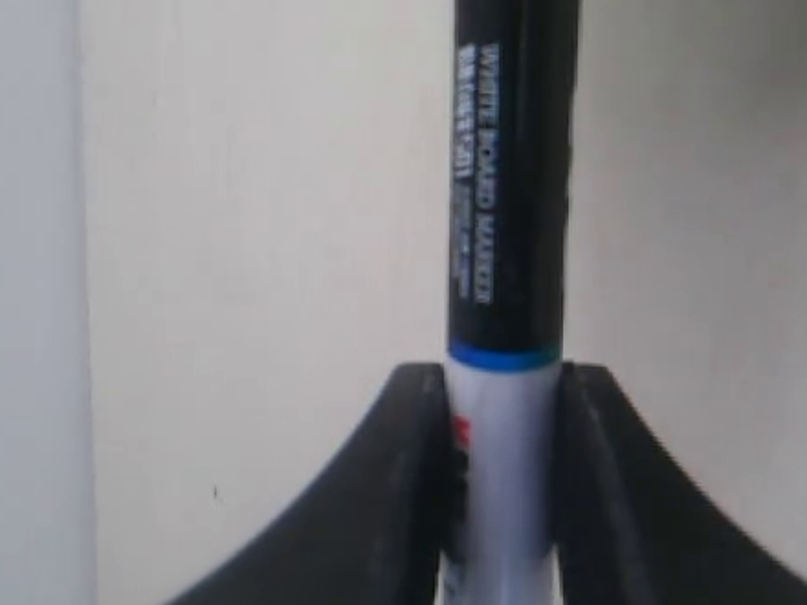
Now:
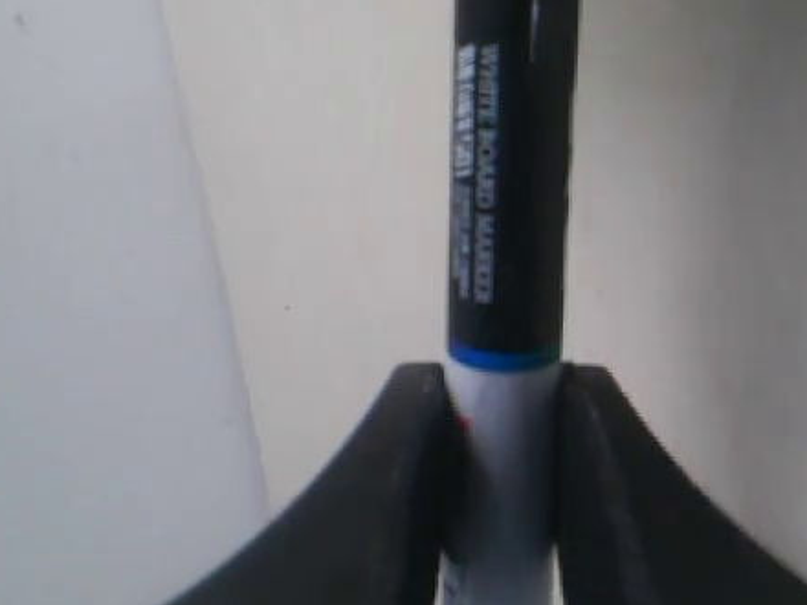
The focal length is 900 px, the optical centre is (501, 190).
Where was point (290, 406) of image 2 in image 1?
[135, 199]
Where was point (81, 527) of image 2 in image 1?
out of view
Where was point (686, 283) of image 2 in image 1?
[588, 157]
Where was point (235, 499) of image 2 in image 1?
[55, 279]
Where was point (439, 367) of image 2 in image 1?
on the gripper
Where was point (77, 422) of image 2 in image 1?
out of view
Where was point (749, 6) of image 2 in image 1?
out of view
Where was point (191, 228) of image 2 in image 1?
out of view
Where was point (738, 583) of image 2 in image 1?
on the gripper
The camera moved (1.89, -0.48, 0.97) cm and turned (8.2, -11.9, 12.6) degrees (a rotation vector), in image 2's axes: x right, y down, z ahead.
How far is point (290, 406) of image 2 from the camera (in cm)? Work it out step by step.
Same point in image 1: (135, 199)
Lens distortion: small
Corrected for the turn = (135, 199) rotated by (-8.2, 11.9, -12.6) degrees = (357, 381)
Parallax in x = 357 - 290 = 67 px
Pixels from centre = 357 - 501 = -144 px
Depth = (focal length × move right - pixels from centre × move ahead) / parallax = (900 × 1.89 - (-144) × 0.97) / 67 = (1701 - (-139.68)) / 67 = 1840.68 / 67 = 27.5 cm
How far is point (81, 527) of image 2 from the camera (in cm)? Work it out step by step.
Same point in image 1: out of view, so can't triangulate
Estimated depth ≈ 25.4 cm
